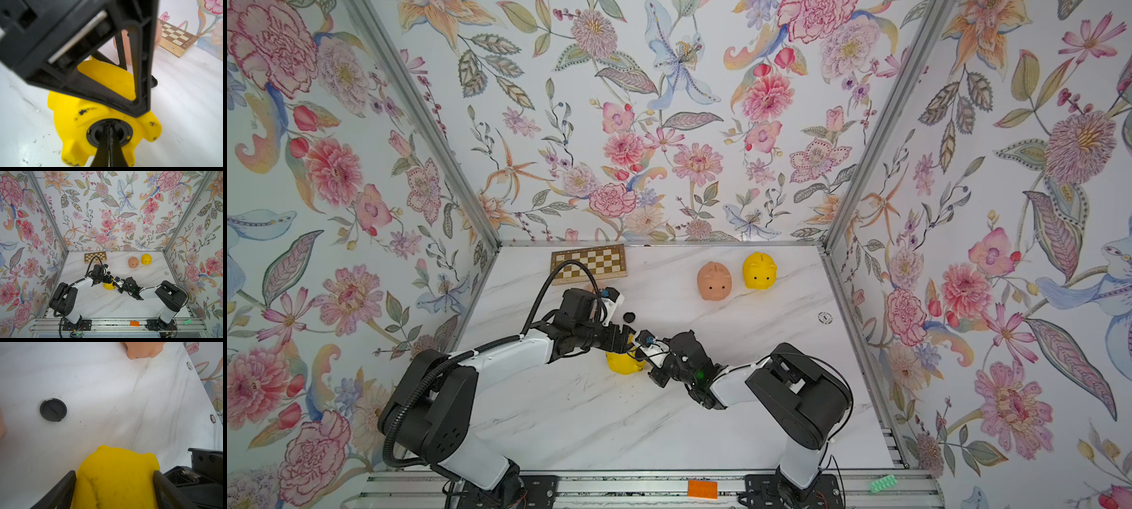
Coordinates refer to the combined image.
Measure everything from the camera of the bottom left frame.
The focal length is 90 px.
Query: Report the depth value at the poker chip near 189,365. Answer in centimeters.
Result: ~41.9 cm
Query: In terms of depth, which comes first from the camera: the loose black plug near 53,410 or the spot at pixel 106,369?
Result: the loose black plug near 53,410
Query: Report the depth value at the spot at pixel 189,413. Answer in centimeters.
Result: ~33.4 cm
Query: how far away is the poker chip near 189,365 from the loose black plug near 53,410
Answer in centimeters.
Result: ~58.4 cm
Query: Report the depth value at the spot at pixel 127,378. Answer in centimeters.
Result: ~23.7 cm
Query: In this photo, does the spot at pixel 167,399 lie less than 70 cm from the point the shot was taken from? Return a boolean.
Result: true
